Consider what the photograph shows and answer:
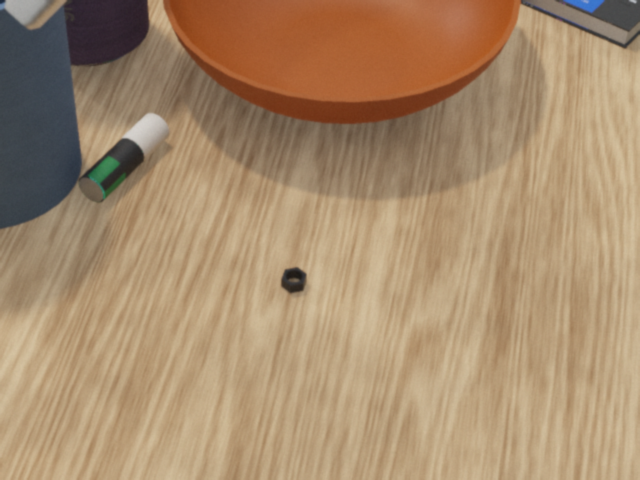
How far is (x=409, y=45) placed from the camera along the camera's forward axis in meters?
0.72

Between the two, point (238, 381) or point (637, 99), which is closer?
point (238, 381)

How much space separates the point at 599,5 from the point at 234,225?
0.763ft

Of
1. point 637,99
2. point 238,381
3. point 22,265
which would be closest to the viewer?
point 238,381

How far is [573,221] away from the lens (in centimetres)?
63.9

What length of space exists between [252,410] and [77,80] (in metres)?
0.22

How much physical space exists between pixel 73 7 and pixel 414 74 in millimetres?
164

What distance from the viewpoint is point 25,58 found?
57.5 centimetres

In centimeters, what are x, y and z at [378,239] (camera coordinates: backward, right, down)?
(-62.8, 2.5, 0.0)

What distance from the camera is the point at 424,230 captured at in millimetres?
632

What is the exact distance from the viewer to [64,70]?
23.84 inches

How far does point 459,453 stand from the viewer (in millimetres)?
549

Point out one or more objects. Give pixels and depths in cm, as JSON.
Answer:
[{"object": "battery", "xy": [123, 158], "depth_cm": 64.0}]

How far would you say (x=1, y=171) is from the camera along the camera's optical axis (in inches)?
23.79

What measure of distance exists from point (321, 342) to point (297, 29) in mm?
201

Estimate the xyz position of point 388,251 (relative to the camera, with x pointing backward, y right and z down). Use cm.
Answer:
(-62.3, 2.9, 0.5)

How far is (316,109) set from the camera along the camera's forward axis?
0.63 metres

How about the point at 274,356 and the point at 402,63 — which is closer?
the point at 274,356
